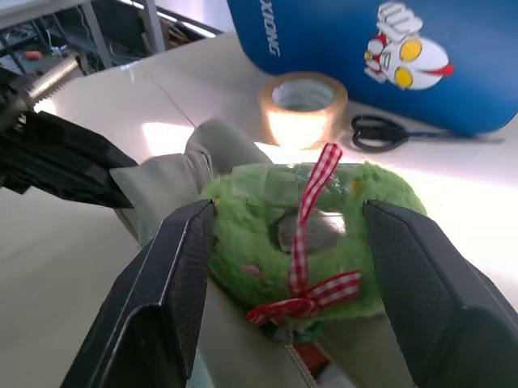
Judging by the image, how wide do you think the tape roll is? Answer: 93 millimetres
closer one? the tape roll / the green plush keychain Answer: the green plush keychain
